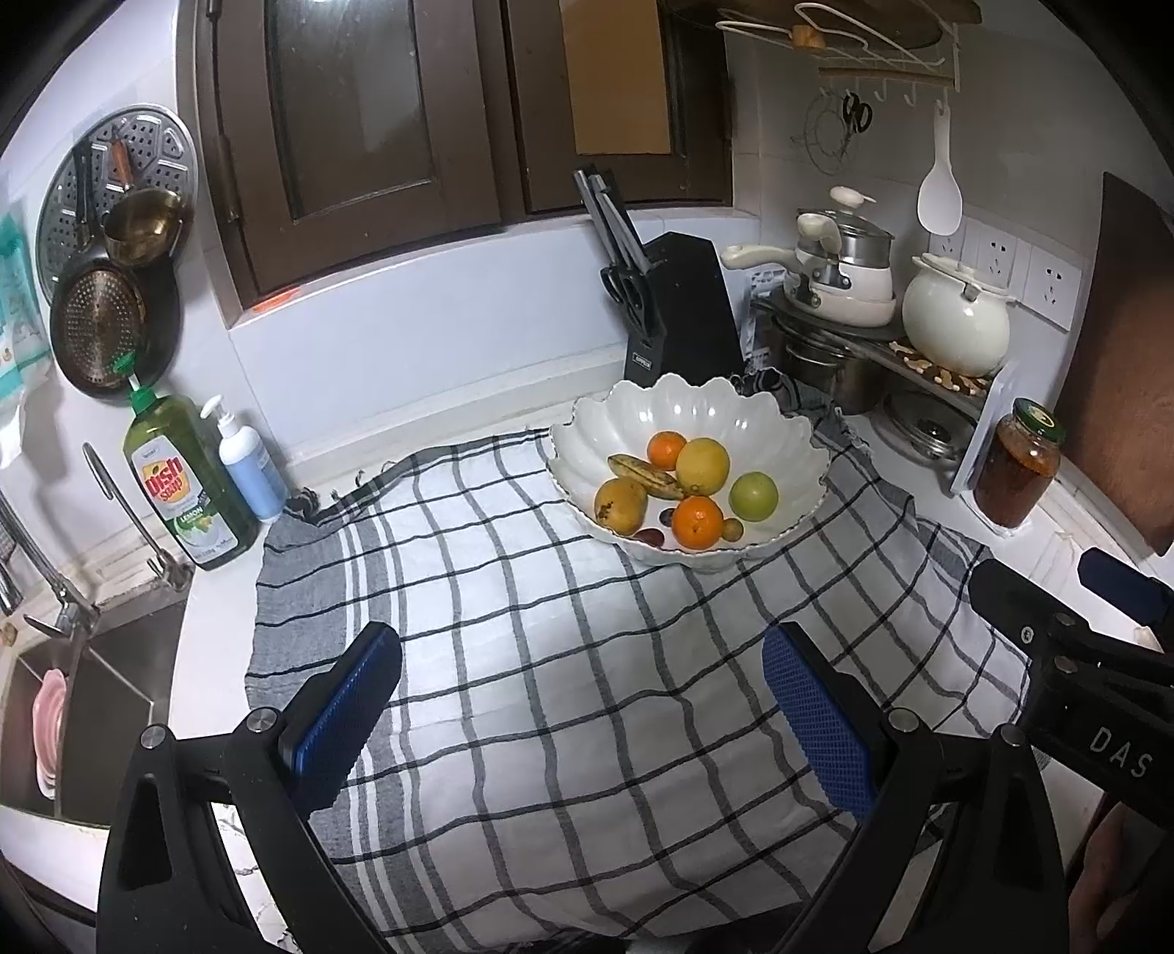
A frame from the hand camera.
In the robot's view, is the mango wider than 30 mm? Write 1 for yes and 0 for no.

1

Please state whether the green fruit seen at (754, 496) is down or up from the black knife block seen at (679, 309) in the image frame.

down

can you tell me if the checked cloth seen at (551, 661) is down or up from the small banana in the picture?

down

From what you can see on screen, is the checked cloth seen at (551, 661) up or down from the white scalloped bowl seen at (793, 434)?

down

